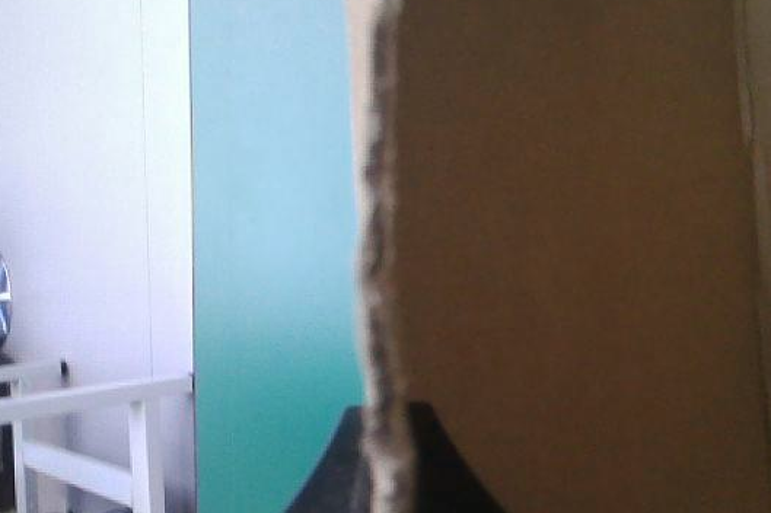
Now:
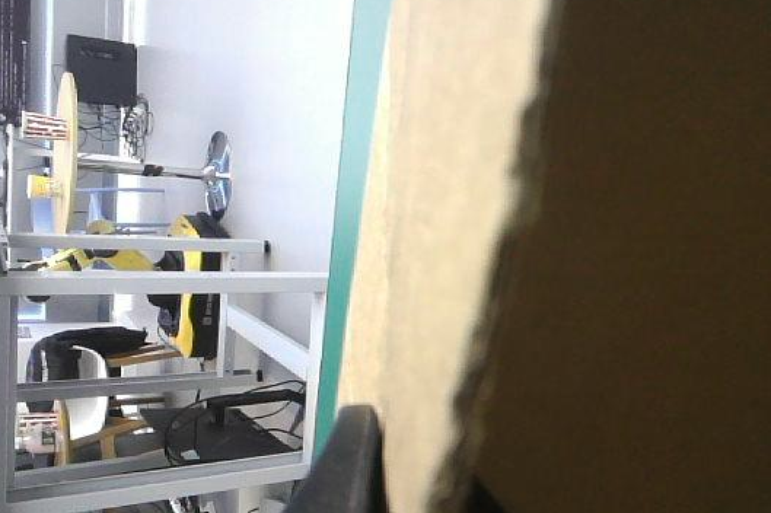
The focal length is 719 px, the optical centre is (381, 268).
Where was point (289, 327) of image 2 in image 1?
[103, 451]
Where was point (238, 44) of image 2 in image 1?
[5, 158]
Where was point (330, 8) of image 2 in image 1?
[109, 111]
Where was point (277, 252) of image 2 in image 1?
[77, 372]
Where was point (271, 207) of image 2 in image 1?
[65, 324]
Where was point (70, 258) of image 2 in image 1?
out of view
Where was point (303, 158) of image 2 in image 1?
[98, 266]
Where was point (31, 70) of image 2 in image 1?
out of view
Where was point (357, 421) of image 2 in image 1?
on the gripper
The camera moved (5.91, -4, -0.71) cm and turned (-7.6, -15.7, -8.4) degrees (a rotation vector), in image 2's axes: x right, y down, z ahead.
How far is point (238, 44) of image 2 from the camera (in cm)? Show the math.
Match in image 1: (5, 158)
Lens distortion: small
Without the rotation = (5, 158) rotated by (7.6, 15.7, 8.4) degrees = (246, 36)
Shift in x = 246 − 238 = 8 px, too small to triangulate
Estimated depth ≈ 355.9 cm
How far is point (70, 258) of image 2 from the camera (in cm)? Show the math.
Match in image 1: out of view, so can't triangulate
Estimated depth ≈ 345.4 cm
